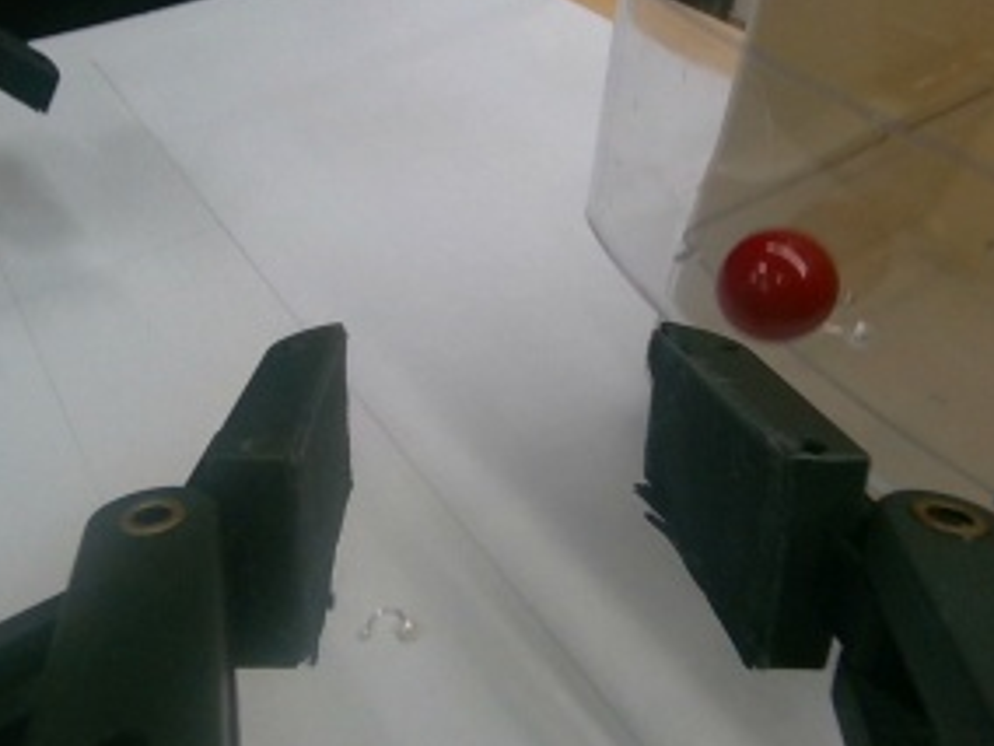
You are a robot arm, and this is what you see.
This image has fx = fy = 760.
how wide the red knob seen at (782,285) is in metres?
0.016 meters
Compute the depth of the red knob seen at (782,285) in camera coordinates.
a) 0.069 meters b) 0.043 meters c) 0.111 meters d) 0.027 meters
c
